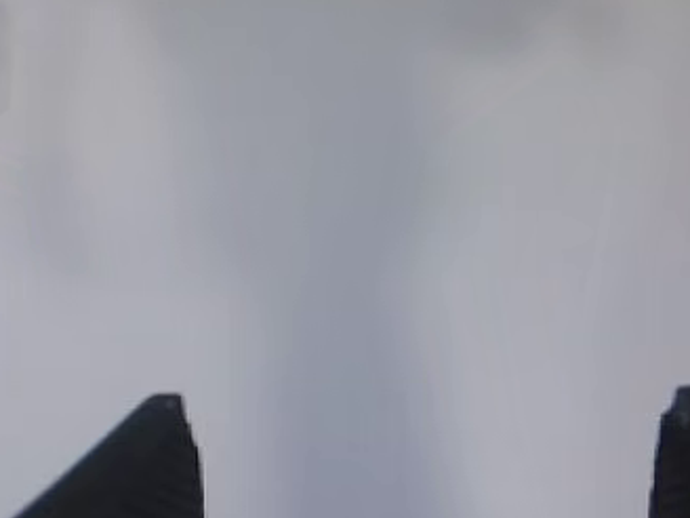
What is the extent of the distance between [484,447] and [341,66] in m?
0.123

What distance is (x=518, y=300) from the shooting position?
31.1 centimetres

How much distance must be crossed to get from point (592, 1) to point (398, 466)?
152 mm

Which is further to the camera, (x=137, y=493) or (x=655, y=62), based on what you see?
(x=655, y=62)

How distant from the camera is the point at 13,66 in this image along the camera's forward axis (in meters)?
0.319

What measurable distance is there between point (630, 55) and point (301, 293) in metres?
0.122

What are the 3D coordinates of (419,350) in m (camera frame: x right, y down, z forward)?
(0.023, 0.028, 0.315)

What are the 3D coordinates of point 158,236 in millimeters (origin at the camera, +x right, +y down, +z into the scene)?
(-56, -7, 319)

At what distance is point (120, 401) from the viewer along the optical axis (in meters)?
0.325

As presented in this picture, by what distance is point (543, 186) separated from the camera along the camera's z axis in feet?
1.008

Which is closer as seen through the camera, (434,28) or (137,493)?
(137,493)

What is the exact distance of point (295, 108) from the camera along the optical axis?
312 mm

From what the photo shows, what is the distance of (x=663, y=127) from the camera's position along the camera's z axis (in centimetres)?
30.2

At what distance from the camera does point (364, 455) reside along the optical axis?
0.319 m

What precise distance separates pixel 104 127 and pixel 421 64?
0.098 meters

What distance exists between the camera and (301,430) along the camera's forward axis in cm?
32.0

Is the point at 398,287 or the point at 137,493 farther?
the point at 398,287

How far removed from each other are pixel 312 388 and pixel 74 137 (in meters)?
0.104

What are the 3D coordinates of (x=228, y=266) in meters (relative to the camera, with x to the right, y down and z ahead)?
(-0.035, 0.002, 0.318)

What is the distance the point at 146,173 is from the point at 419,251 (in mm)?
86

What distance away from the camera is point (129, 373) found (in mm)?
324
